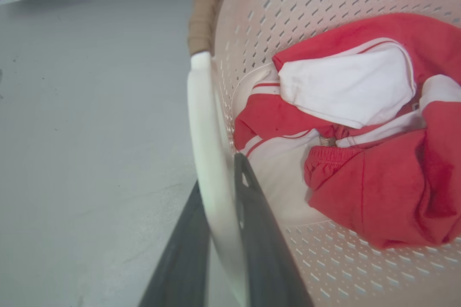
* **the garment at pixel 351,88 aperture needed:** 3.4 inches
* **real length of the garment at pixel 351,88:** 5.3 inches
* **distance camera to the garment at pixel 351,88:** 9.0 inches
